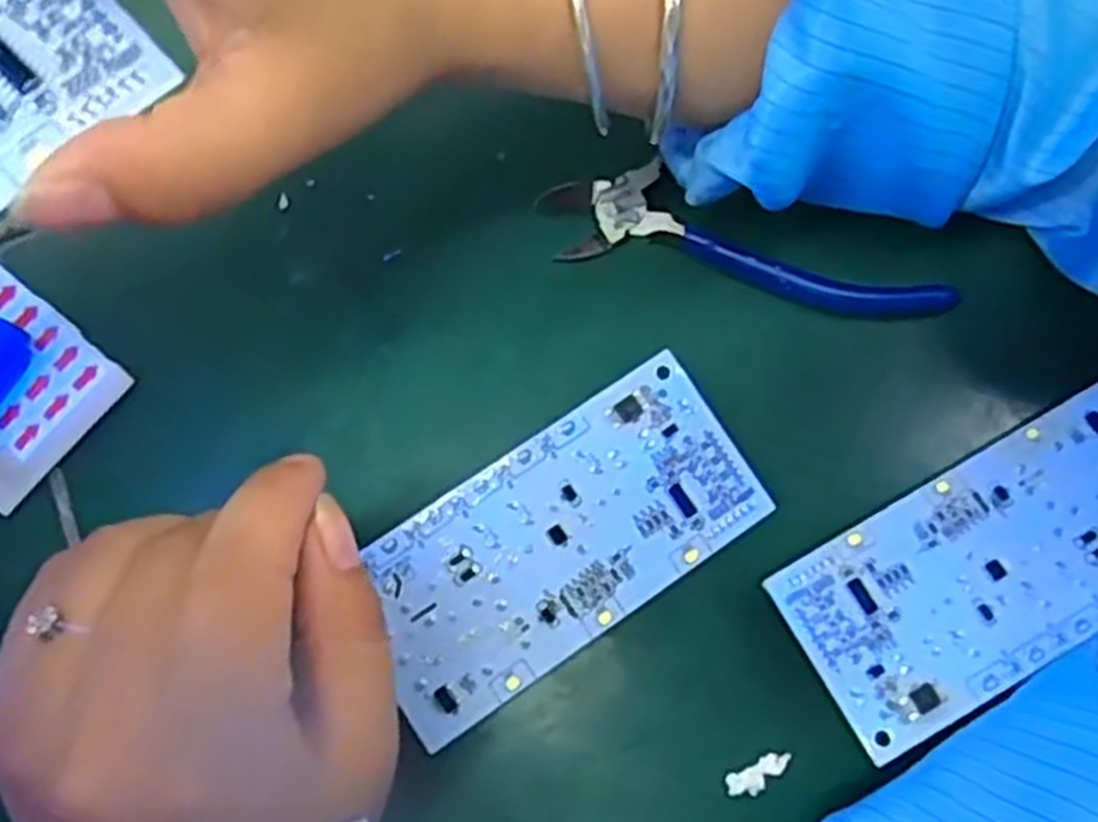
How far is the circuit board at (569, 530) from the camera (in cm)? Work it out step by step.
Edges: (396, 694), (745, 458)
Real size ≈ 11.6 cm
Size in pixels = √((745 - 396)² + (694 - 458)²) = 421 px
Focal length ≈ 970 px
Distance = focal length · real size / size in pixels = 970 · 11.6 / 421 = 26.7 cm
